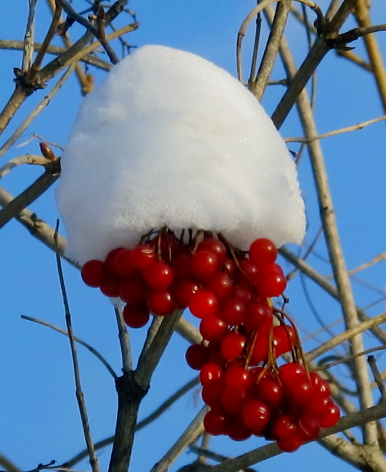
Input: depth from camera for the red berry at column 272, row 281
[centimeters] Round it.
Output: 33
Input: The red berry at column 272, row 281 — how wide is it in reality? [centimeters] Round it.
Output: 1
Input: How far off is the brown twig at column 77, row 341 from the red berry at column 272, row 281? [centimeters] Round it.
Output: 12
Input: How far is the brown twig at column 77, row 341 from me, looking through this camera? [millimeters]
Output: 428
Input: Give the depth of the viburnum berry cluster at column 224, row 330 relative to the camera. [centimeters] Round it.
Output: 34
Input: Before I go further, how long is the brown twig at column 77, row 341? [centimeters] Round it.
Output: 4
